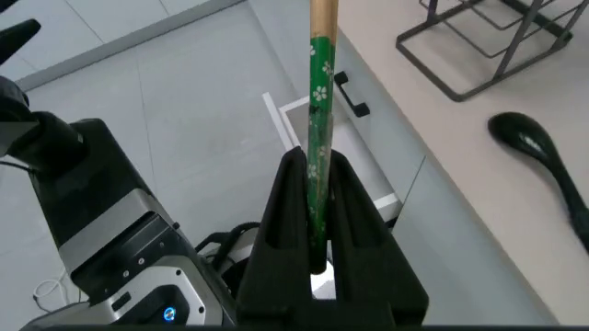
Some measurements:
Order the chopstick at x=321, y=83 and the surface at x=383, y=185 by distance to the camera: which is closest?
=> chopstick at x=321, y=83
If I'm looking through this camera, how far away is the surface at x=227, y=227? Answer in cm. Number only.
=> 116.9
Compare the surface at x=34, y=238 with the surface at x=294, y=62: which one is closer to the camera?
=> surface at x=294, y=62
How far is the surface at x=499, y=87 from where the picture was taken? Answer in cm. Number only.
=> 33.2
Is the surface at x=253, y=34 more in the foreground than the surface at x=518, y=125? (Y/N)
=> N
